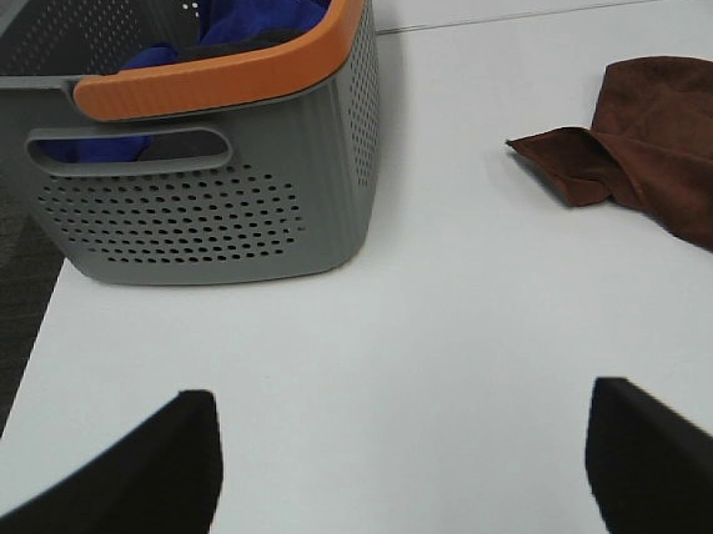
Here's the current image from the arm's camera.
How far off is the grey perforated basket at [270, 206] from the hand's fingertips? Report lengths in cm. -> About 31 cm
